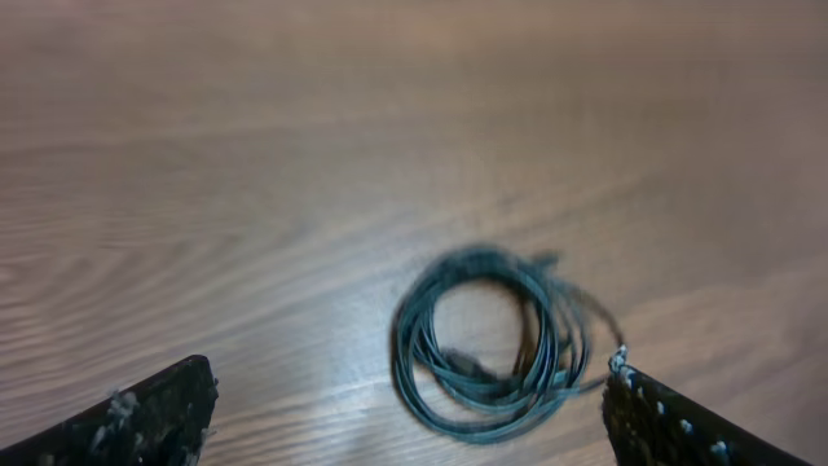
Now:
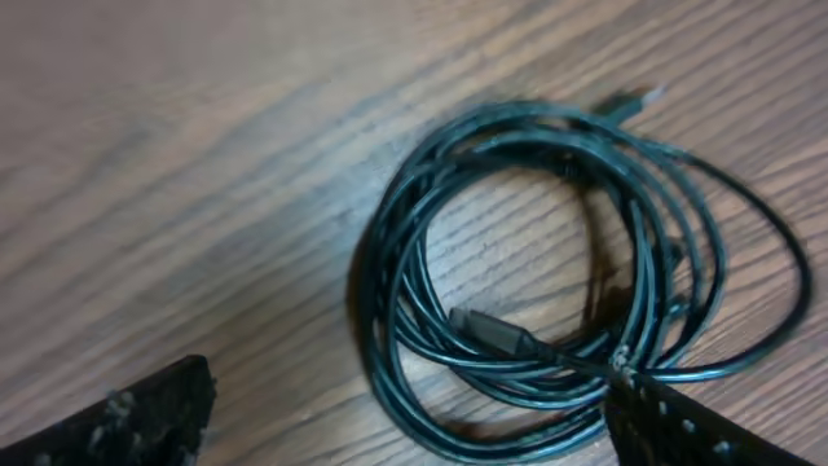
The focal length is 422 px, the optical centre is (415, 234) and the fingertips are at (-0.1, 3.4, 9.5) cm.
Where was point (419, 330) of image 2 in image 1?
[424, 352]
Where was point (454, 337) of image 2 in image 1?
[441, 358]
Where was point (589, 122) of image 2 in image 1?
[527, 264]
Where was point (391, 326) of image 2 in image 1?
[410, 347]
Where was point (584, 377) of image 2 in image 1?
[508, 392]
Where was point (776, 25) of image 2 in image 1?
[641, 232]
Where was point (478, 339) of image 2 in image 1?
[454, 364]
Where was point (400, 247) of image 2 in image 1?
[421, 308]
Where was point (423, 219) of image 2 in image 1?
[434, 295]
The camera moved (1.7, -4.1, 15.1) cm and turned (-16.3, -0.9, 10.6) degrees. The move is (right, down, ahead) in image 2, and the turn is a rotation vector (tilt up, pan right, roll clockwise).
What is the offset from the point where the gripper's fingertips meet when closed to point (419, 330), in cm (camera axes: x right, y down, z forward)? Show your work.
In image 1: (424, 352)
Lens distortion: small
Without the rotation = (424, 352) rotated by (16.3, 0.9, -10.6) degrees = (440, 226)
Disparity in y = 226 - 330 = -104 px
Pixels from centre = 226 - 234 = -8 px
Depth = (focal length * move down - pixels from centre * move ahead) / disparity = (422 * (-4.1) - (-8) * 15.1) / (-104) = (-1730.2 - (-120.8)) / (-104) = -1609.4 / (-104) = 15.5 cm
Right of the camera = (x - centre x) * depth / focal length = (419 - 415) * 15.5 / 422 = 0.1 cm
Down from the camera = (y - centre y) * depth / focal length = (330 - 234) * 15.5 / 422 = 3.5 cm
Offset = (right, down, depth) - fingertips = (0.1, 3.5, 15.5) - (-0.1, 3.4, 9.5) = (0.2, 0.1, 6.0) cm
Between the fingers? no
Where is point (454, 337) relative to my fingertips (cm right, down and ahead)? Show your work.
In image 1: (441, 358)
Lens distortion: small
Without the rotation = (441, 358) rotated by (16.3, 0.9, -10.6) degrees = (457, 228)
Disparity in y = 228 - 337 = -109 px
Pixels from centre = 228 - 234 = -6 px
Depth = (focal length * move down - pixels from centre * move ahead) / disparity = (422 * (-4.1) - (-6) * 15.1) / (-109) = (-1730.2 - (-90.6)) / (-109) = -1639.6 / (-109) = 15.0 cm
Right of the camera = (x - centre x) * depth / focal length = (454 - 415) * 15.0 / 422 = 1.4 cm
Down from the camera = (y - centre y) * depth / focal length = (337 - 234) * 15.0 / 422 = 3.7 cm
Offset = (right, down, depth) - fingertips = (1.4, 3.7, 15.0) - (-0.1, 3.4, 9.5) = (1.5, 0.3, 5.5) cm
Between the fingers? no
